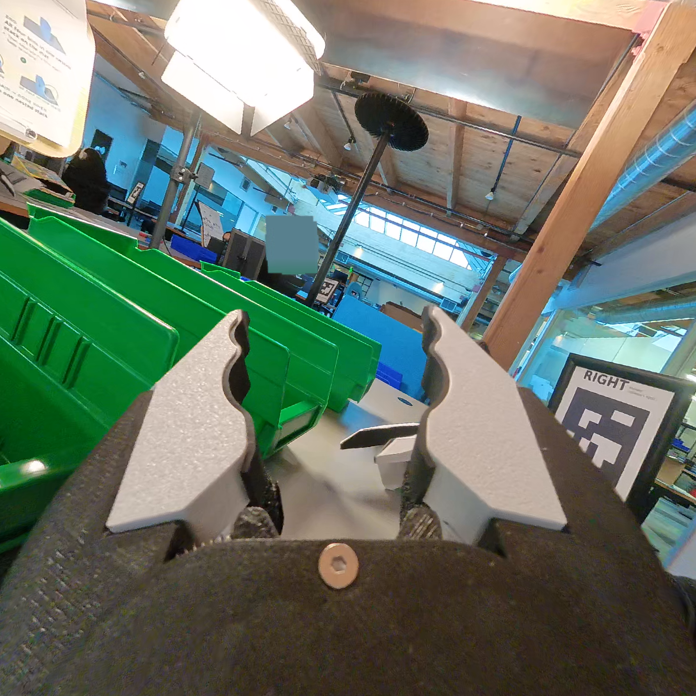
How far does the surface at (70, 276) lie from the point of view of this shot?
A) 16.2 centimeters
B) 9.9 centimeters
A) 16.2 centimeters
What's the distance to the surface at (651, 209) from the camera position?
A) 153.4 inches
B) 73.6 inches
A) 153.4 inches
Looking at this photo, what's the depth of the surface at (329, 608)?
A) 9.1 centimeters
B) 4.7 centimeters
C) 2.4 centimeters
B) 4.7 centimeters
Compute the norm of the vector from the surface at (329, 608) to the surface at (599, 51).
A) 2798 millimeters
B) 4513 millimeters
A) 2798 millimeters
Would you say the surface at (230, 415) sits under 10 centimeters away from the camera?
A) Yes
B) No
A) Yes
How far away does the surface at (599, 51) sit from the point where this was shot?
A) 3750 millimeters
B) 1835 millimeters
B) 1835 millimeters
